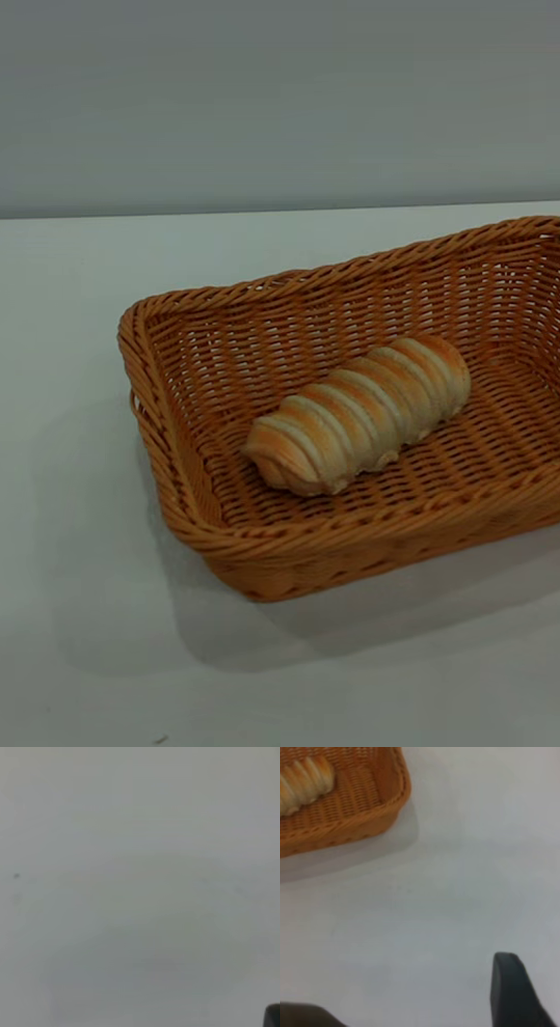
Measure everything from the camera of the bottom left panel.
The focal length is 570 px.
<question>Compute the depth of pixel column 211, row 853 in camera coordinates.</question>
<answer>around 0.502 m</answer>
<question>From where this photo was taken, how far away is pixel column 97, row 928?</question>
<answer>around 0.474 m</answer>
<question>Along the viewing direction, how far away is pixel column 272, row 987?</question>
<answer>around 0.440 m</answer>
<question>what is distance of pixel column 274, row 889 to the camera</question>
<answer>around 0.481 m</answer>
